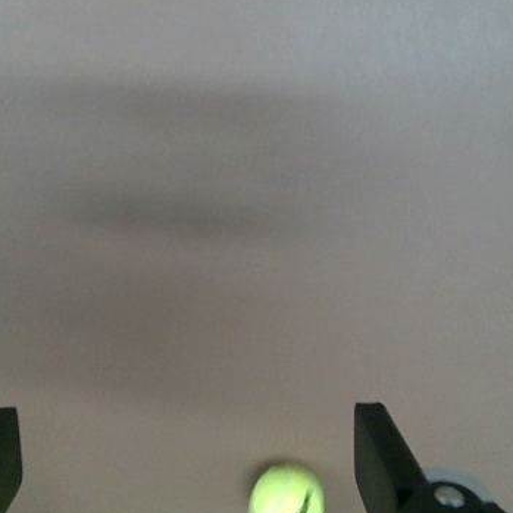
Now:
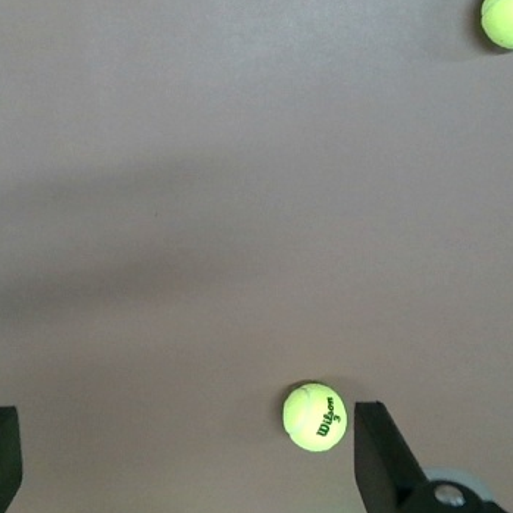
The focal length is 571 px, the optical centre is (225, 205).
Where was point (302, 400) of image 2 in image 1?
[276, 486]
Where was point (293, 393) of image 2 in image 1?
[272, 470]
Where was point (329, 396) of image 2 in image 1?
[310, 487]
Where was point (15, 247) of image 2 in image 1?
[13, 234]
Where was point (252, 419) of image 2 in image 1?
[219, 480]
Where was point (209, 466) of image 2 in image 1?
[162, 512]
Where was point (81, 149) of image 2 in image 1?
[105, 149]
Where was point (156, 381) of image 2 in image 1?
[128, 412]
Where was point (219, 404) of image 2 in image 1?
[189, 455]
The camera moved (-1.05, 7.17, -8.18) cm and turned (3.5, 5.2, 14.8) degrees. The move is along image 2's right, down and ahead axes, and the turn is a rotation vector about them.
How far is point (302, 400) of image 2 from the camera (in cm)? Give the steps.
Same point in image 1: (276, 486)
Lens distortion: small
With the camera's turn undone = (276, 486) rotated by (-3.5, -5.2, -14.8) degrees = (301, 511)
Parallax in y = 511 − 400 = 111 px
Pixels from centre = 511 − 205 = 306 px
Depth = (focal length × move down − pixels from centre × move ahead) ÷ parallax = (571 × 7.17 − 306 × (-8.18)) ÷ 111 = (4094.07 − (-2503.08)) ÷ 111 = 6597.15 ÷ 111 = 59.4 cm
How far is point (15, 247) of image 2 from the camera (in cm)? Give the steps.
Same point in image 1: (13, 234)
Lens distortion: small
With the camera's turn undone = (13, 234) rotated by (-3.5, -5.2, -14.8) degrees = (-30, 333)
Parallax in y = 333 − 247 = 86 px
Pixels from centre = 333 − 205 = 128 px
Depth = (focal length × move down − pixels from centre × move ahead) ÷ parallax = (571 × 7.17 − 128 × (-8.18)) ÷ 86 = (4094.07 − (-1047.04)) ÷ 86 = 5141.11 ÷ 86 = 59.8 cm
